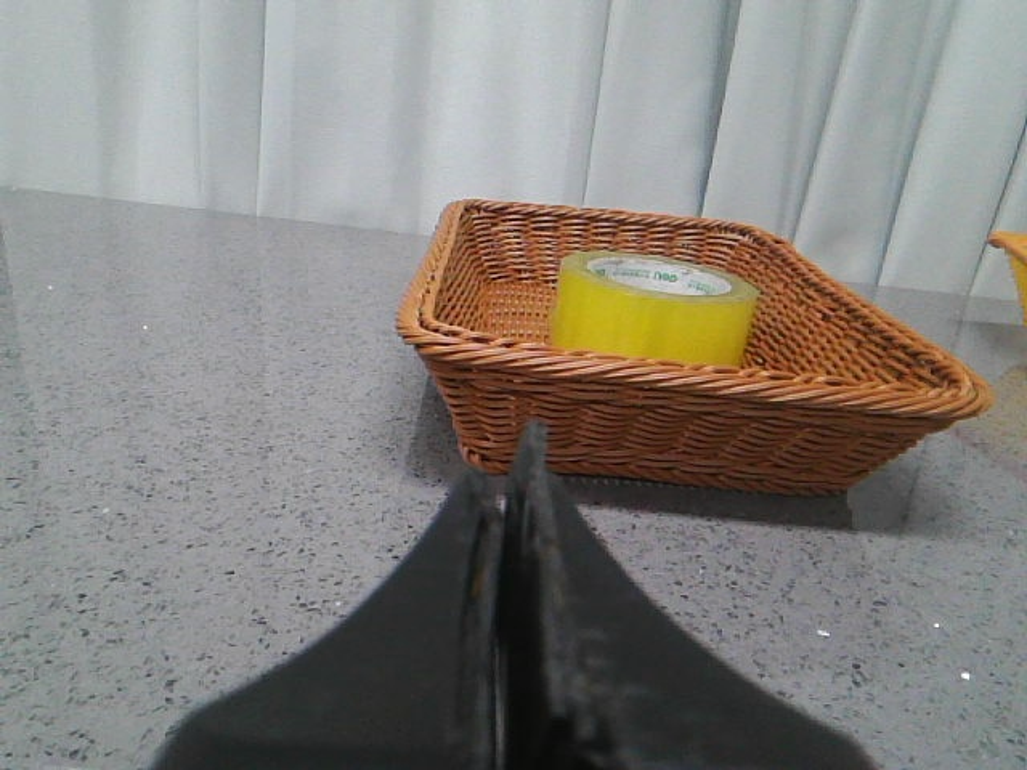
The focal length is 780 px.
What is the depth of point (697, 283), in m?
0.473
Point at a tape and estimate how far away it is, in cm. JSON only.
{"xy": [636, 305], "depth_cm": 40.0}
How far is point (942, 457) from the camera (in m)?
0.410
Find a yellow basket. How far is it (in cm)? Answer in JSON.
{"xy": [1003, 239], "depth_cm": 61.7}
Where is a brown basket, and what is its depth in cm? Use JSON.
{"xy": [836, 389], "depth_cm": 29.5}
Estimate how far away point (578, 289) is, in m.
0.421
